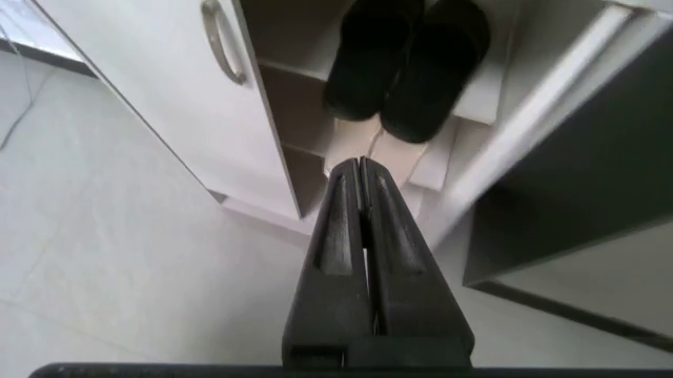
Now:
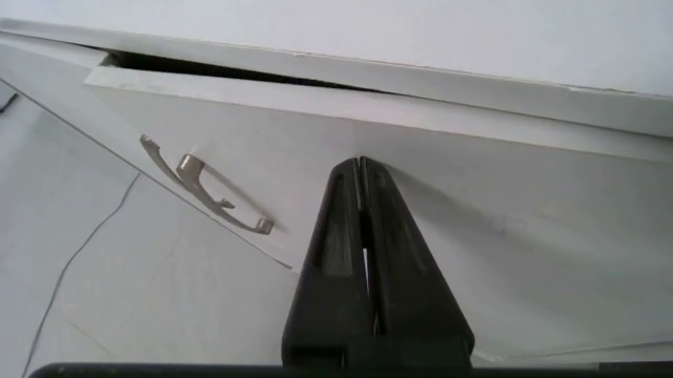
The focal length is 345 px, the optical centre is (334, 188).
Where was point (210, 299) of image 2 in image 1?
[133, 240]
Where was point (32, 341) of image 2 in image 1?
out of view
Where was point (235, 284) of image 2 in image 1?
[160, 223]
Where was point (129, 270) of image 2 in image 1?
[25, 218]
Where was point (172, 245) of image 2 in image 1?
[81, 189]
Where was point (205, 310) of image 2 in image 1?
[128, 250]
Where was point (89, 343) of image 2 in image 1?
out of view
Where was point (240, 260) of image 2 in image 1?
[164, 201]
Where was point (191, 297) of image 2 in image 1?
[110, 239]
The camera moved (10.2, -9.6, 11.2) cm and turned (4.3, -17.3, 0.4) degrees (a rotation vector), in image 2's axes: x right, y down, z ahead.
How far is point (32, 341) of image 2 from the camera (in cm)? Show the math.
In image 1: out of view, so can't triangulate
Estimated depth ≈ 119.9 cm
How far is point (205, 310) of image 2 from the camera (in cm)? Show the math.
In image 1: (128, 250)
Lens distortion: small
Corrected for the turn = (128, 250) rotated by (-4.3, 17.3, -0.4) degrees = (249, 269)
Disparity in x = 249 - 205 = 44 px
Pixels from centre = 249 - 334 = -85 px
Depth = (focal length · move right - pixels from centre · move ahead) / disparity = (345 · 10.2 - (-85) · 11.2) / 44 = (3519 - (-952)) / 44 = 4471 / 44 = 101.6 cm
